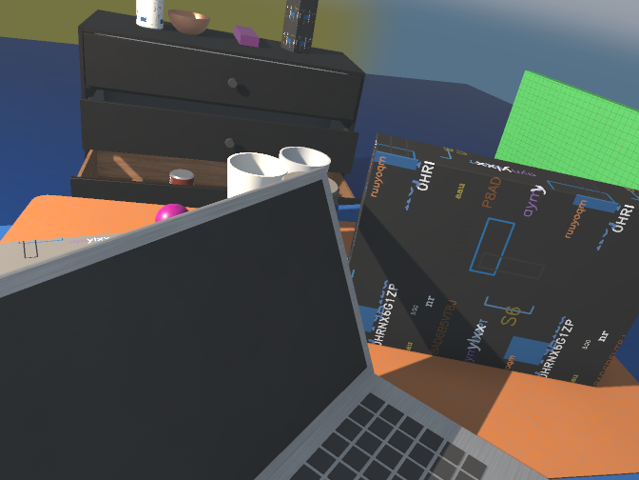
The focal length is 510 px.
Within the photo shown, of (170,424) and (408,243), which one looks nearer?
(170,424)

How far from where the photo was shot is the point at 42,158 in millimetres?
2390

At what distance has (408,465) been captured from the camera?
38.4 centimetres

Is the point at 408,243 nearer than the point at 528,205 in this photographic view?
No

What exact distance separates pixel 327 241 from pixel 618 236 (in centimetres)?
25.9

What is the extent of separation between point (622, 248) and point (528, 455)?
7.93 inches

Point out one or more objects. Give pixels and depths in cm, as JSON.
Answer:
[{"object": "box", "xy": [504, 260], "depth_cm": 45.8}]

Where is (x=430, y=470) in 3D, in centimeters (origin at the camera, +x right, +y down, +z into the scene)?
(8.5, 17.6, 38.3)

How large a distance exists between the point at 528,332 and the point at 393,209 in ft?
0.629

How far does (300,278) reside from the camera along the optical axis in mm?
396

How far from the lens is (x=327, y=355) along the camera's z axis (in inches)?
16.38

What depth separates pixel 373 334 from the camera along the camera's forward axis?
1.688 ft

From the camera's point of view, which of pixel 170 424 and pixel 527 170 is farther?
pixel 527 170

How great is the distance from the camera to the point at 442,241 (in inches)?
17.95

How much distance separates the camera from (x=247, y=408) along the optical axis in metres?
0.347

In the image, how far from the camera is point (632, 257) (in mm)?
441

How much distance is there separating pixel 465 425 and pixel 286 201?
0.254m

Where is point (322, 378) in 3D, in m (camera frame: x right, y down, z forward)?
(0.003, 0.111, 0.410)
